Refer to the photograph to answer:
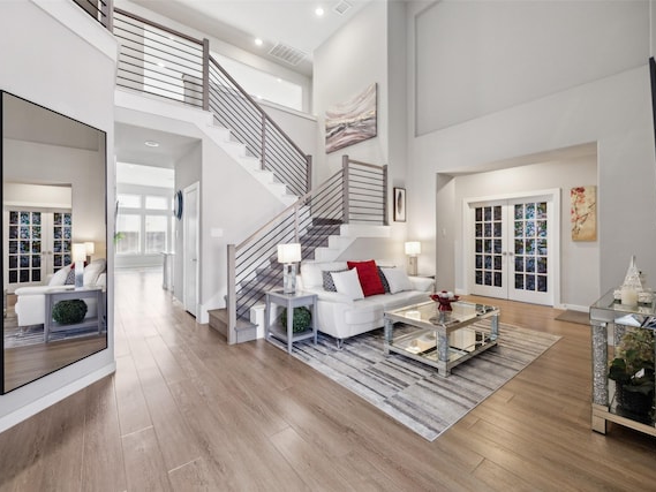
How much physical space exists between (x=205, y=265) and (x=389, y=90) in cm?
423

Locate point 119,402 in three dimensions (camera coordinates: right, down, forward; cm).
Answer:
(-151, 114, 225)

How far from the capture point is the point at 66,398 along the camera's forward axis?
2.29 meters

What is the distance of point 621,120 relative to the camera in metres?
3.42

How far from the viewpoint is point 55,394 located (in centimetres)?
223

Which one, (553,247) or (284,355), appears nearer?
(284,355)

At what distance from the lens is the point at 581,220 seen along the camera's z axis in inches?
190

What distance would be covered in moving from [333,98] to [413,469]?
6.59 metres

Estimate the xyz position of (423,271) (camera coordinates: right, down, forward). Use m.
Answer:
(1.69, 0.44, 5.45)

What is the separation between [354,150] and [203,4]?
3.81 m

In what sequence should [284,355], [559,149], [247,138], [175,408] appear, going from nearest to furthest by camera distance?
[175,408], [284,355], [559,149], [247,138]

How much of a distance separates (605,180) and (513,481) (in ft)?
11.6

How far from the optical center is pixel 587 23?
12.3 feet

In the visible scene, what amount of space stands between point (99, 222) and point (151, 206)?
10.4 metres

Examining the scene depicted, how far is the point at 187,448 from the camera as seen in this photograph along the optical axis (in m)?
1.76

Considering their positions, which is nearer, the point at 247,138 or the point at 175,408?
the point at 175,408

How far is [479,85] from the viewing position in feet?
15.8

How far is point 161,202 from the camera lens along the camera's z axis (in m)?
12.1

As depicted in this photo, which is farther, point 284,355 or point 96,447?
point 284,355

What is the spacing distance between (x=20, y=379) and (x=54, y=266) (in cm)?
76

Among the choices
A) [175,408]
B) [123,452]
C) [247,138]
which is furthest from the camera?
[247,138]

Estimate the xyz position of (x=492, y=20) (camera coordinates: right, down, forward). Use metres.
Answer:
(2.47, -3.38, 4.63)

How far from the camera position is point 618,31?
3.53 metres
